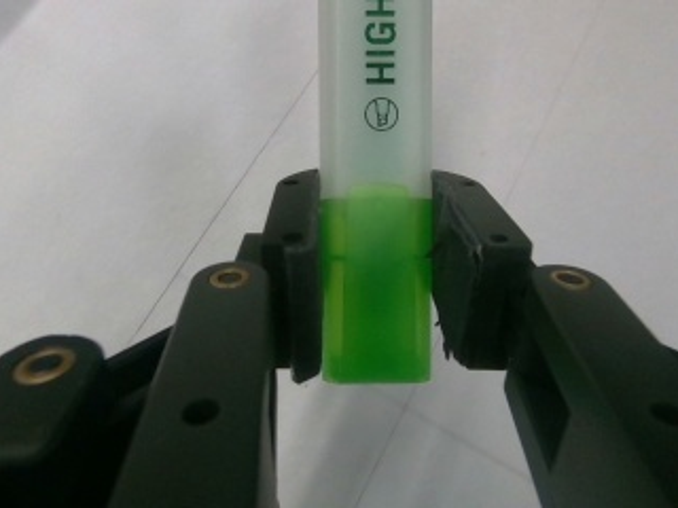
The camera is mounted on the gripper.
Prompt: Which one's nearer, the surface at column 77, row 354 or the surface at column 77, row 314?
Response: the surface at column 77, row 354

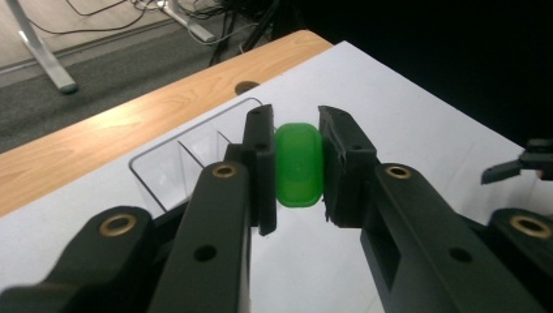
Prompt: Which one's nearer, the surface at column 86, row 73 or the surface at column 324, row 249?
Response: the surface at column 324, row 249

